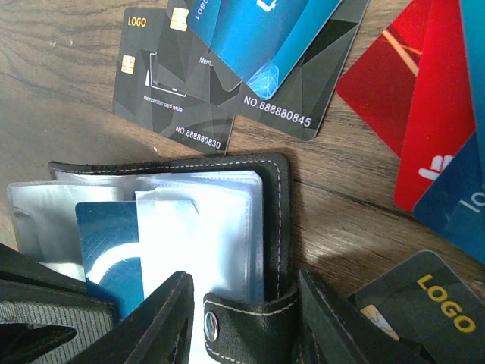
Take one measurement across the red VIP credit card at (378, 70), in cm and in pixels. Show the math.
Physical size ≈ 1.6 cm
Endpoints: (352, 65), (415, 78)
Size in the image = √((415 - 352)² + (78 - 65)²) = 64 px
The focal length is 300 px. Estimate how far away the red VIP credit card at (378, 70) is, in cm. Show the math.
Distance = focal length × physical size / size in the image = 300 × 1.6 / 64 = 7.5 cm
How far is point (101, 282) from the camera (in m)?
0.126
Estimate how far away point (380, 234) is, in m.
0.083
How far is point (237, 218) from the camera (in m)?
0.098
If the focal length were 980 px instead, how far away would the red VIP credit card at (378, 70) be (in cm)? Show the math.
Distance = focal length × physical size / size in the image = 980 × 1.6 / 64 = 24.5 cm
